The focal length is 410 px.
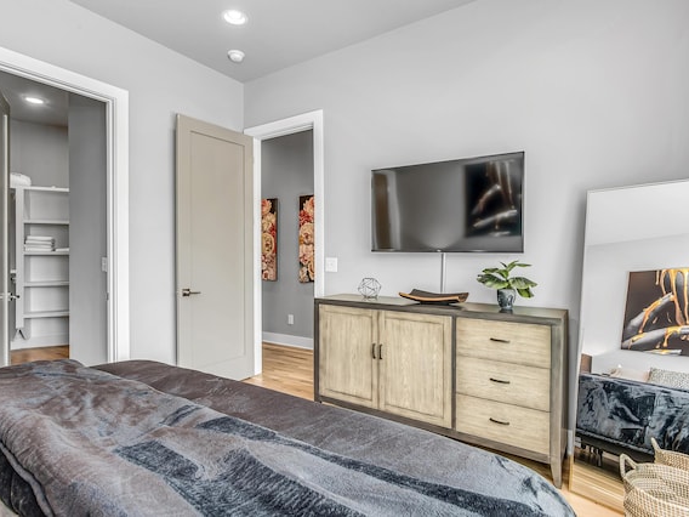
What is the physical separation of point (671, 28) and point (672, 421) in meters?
2.01

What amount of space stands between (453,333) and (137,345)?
93.1 inches

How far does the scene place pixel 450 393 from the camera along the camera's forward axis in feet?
8.02

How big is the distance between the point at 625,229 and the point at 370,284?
1.64 m

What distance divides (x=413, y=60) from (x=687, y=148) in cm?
182

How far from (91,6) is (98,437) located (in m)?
3.02

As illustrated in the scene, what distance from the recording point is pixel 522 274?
2.61 metres

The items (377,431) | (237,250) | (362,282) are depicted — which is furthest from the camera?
(237,250)

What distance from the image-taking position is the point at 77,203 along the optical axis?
364 cm

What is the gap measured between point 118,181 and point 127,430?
98.4 inches

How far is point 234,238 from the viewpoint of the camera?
3.86 m

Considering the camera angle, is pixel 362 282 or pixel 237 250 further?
pixel 237 250

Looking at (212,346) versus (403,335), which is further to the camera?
(212,346)

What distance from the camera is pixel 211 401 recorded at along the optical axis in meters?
1.37

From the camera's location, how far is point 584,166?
2414mm

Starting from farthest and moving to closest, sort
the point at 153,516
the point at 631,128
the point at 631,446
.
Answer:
the point at 631,128 > the point at 631,446 > the point at 153,516

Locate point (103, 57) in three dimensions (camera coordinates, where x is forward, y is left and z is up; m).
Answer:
(2.98, 1.72, 1.43)

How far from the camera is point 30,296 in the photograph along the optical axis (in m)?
5.30

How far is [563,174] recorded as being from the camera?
2.48 m

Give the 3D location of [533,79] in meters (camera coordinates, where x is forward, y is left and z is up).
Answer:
(2.58, -1.19, 1.12)

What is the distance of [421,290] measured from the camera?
3.00 meters

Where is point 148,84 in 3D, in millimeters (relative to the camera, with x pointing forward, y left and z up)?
(3286, 1542, 1371)

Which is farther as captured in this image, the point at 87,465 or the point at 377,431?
the point at 377,431
